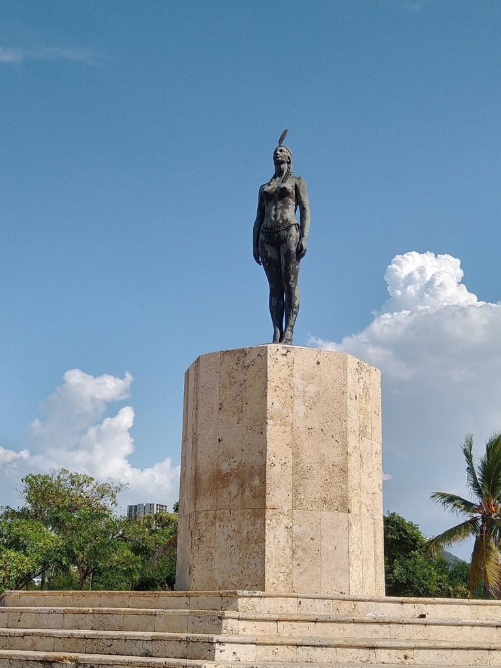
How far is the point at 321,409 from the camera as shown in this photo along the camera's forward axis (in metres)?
11.9

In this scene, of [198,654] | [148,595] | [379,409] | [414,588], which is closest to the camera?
[198,654]

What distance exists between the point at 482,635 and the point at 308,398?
3915 millimetres

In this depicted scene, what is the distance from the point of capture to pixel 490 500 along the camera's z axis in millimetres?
27391

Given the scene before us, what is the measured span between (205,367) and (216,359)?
0.26 m

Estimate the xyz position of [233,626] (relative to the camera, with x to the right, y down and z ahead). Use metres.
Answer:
(-0.20, 3.36, 9.30)

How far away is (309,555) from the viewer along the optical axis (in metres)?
11.3

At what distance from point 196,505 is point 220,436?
110cm

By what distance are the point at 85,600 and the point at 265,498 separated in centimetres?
284

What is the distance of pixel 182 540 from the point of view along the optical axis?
1251cm

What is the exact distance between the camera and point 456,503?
28.6 meters

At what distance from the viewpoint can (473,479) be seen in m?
28.1

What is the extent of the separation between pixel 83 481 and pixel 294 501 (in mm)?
32425

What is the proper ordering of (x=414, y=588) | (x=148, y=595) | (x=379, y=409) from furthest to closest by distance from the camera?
(x=414, y=588) > (x=379, y=409) > (x=148, y=595)

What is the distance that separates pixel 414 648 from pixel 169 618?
2891mm

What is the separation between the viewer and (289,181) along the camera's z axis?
44.3ft

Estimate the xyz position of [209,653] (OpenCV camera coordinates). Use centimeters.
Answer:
(-44, 345, 874)

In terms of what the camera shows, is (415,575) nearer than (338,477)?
No

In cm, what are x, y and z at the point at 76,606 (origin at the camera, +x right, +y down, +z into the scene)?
(-241, 377, 1123)

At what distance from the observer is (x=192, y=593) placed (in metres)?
10.2

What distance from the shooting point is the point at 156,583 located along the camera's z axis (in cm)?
3359

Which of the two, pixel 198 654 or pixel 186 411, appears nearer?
pixel 198 654
